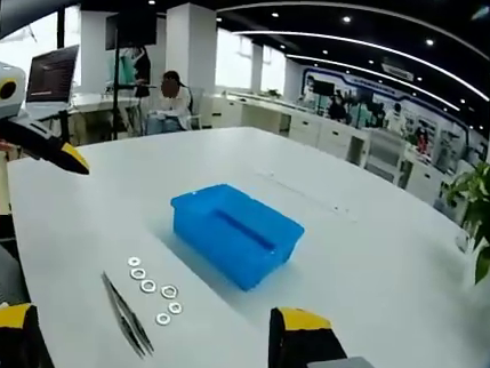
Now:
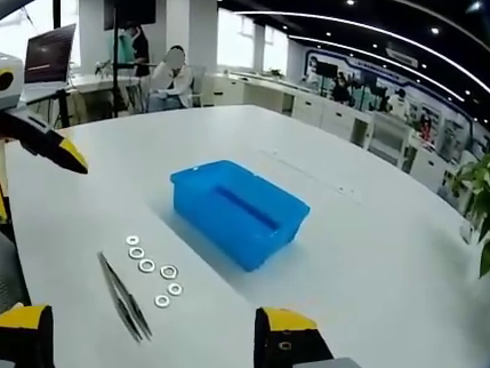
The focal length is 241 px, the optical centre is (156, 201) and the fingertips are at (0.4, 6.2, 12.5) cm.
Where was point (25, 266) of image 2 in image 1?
[29, 284]
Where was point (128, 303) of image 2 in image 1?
[131, 321]
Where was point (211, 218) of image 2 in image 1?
[210, 241]
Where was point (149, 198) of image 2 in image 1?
[149, 221]
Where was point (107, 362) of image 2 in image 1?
out of view
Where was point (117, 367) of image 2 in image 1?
out of view
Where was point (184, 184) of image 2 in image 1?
[184, 208]
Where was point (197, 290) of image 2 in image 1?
[196, 309]
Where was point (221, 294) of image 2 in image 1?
[219, 312]
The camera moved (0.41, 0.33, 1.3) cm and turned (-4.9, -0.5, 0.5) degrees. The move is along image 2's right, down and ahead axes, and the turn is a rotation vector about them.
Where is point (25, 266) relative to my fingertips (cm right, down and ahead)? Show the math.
Same point in image 1: (29, 284)
Lens distortion: noticeable, but triangulation still works here
With the camera's turn undone = (29, 284) rotated by (4.9, 0.5, -0.5) degrees = (35, 262)
Parallax in x = 35 - 25 = 10 px
Pixels from centre = 35 - 156 = -121 px
Depth = (focal length * move right - pixels from centre * move ahead) / parallax = (241 * 0.41 - (-121) * 1.3) / 10 = (98.81 - (-157.3)) / 10 = 256.11 / 10 = 25.6 cm
Right of the camera ≈ -16.0 cm
Down from the camera ≈ 8.0 cm
Offset = (right, down, depth) - fingertips = (-16.0, 8.0, 25.6) - (0.4, 6.2, 12.5) = (-16.4, 1.8, 13.1) cm
If I closed now, would that point be between the fingertips? no
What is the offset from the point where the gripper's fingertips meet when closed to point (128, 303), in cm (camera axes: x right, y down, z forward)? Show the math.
Same point in image 1: (131, 321)
Lens distortion: too large to triangulate
Depth by eye ≈ 22.0 cm
Right of the camera ≈ -2.8 cm
Down from the camera ≈ 9.9 cm
Offset = (right, down, depth) - fingertips = (-2.8, 9.9, 22.0) - (0.4, 6.2, 12.5) = (-3.2, 3.7, 9.5) cm
If I closed now, would that point be between the fingertips? no
